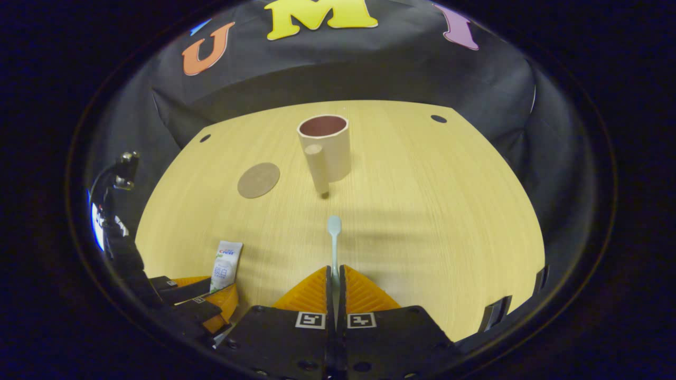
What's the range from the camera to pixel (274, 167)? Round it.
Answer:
33 centimetres
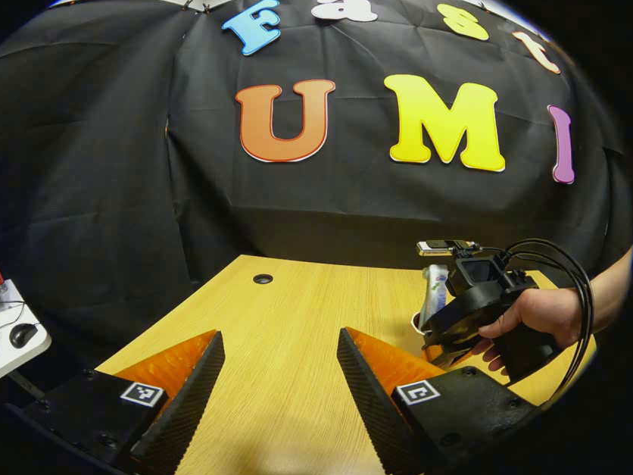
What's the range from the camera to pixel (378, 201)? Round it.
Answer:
61 centimetres
